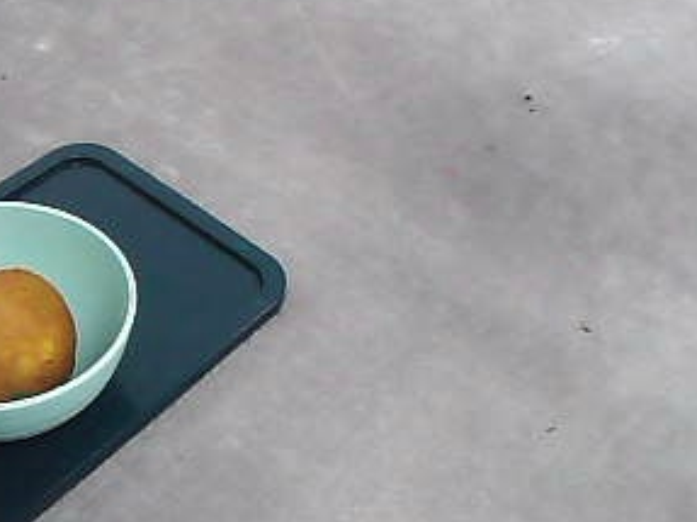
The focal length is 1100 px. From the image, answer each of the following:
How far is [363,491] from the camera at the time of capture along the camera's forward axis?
0.497 m

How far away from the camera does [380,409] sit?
531 mm

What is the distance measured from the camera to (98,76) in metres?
0.682

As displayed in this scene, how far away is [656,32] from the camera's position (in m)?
0.803

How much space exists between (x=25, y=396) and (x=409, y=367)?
0.619 ft

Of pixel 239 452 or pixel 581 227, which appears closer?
pixel 239 452

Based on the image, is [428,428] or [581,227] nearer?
[428,428]

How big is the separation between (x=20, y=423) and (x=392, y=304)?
209mm

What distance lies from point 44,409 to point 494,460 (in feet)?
0.684

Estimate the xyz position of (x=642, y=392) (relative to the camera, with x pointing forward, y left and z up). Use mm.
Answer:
(562, -150, -67)

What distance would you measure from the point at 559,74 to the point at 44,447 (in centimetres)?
43.7

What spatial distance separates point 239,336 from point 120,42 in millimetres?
256

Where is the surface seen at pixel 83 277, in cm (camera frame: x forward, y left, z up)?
(51.4, 12.4, -0.8)

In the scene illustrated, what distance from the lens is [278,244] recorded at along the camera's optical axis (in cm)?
60.3

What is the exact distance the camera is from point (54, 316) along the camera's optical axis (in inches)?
19.25

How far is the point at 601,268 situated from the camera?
0.623 meters

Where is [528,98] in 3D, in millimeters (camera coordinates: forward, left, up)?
(727, -117, 106)

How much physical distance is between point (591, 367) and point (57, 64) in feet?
1.216

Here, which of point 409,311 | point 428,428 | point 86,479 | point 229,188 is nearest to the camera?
point 86,479

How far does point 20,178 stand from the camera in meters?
0.605

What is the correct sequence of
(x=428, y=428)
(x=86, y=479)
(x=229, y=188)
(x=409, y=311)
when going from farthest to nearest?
(x=229, y=188)
(x=409, y=311)
(x=428, y=428)
(x=86, y=479)

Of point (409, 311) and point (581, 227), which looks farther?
point (581, 227)

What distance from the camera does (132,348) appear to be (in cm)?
53.5
